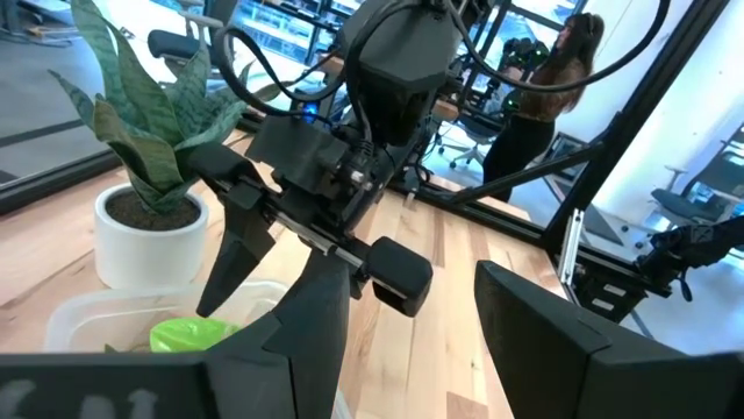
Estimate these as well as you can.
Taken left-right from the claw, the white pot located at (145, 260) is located 8.6 in to the left.
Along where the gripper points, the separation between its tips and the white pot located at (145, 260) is 8.0 in.
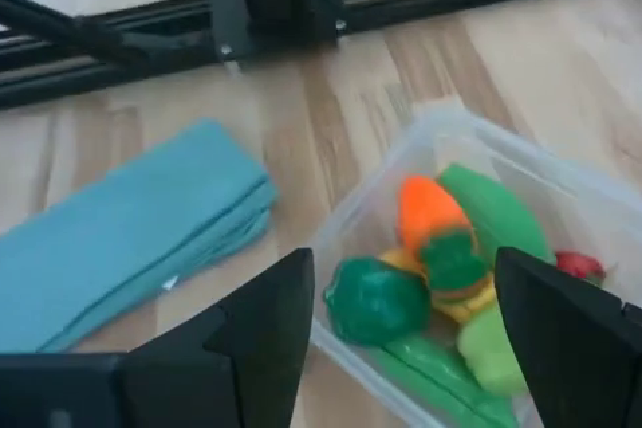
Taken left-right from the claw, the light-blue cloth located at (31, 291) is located 9.3 in to the left.
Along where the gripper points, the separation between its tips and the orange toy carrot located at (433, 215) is 5.0 in.
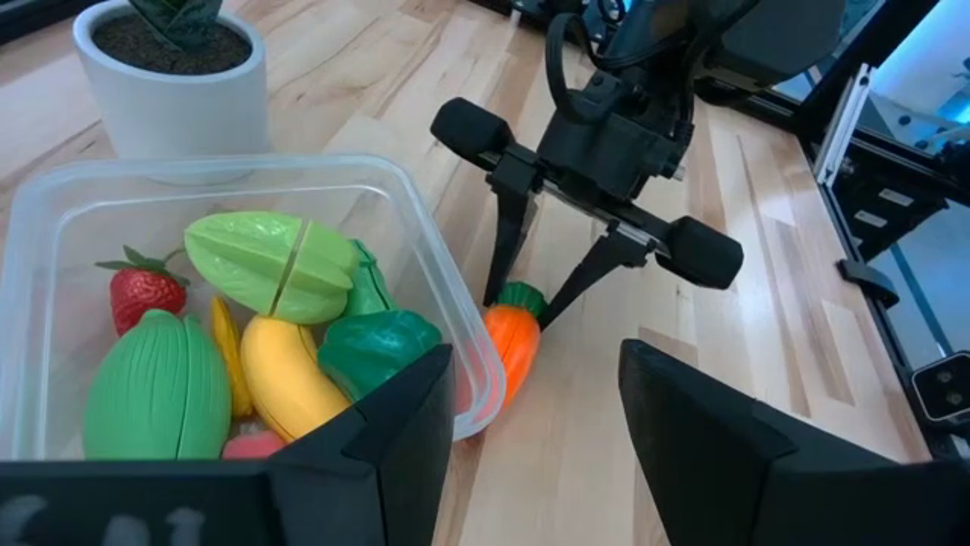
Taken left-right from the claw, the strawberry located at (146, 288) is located 6.7 in to the left.
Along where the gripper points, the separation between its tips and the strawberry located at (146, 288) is 4.4 in.
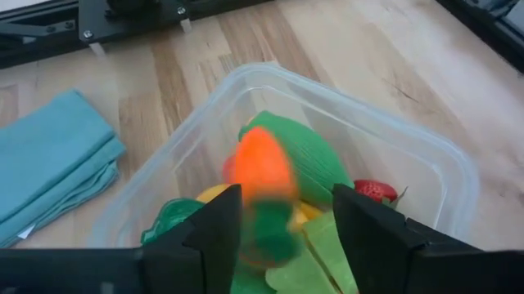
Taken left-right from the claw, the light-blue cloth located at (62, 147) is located 7.3 in to the left.
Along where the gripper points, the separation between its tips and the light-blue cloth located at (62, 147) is 4.7 in.
